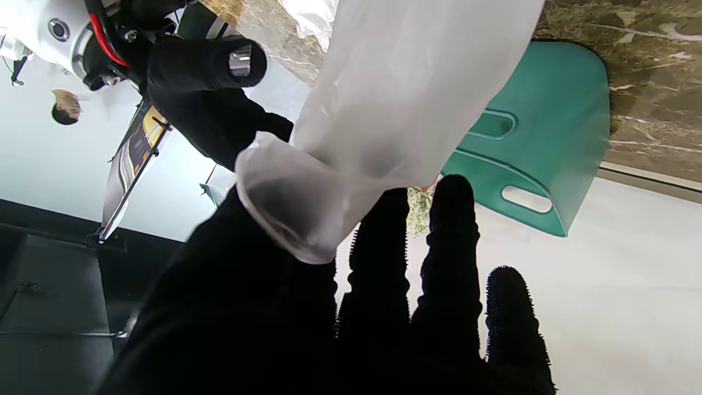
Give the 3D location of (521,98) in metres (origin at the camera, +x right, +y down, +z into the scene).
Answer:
(0.159, -0.099, 0.286)

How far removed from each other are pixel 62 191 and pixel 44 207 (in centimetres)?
27.9

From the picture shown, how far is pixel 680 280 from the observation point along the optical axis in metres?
0.42

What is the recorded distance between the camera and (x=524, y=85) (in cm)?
28.9

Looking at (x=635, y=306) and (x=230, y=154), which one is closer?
(x=230, y=154)

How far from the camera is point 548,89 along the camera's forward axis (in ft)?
0.91

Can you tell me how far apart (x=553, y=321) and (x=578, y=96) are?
1.316 feet

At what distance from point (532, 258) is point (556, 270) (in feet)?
0.14

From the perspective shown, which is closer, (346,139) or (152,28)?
(346,139)

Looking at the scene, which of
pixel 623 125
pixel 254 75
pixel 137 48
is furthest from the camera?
pixel 623 125

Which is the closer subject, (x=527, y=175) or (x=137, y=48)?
(x=137, y=48)

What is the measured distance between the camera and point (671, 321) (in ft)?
1.36

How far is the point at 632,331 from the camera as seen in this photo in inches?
17.22

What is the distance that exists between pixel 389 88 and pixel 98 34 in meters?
0.20

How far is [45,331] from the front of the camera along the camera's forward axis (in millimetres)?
2296

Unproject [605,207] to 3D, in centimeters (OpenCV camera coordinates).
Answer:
(43.3, 0.9, 51.4)

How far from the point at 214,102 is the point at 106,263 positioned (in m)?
3.87

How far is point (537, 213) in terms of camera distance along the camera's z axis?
47.2 cm

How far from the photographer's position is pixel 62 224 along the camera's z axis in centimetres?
309.7

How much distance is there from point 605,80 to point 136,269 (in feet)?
13.09

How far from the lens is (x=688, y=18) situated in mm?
212

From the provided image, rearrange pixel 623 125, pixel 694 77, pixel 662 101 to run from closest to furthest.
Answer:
pixel 694 77 < pixel 662 101 < pixel 623 125

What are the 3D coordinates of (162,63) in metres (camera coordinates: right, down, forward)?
(-0.110, -0.079, 0.169)
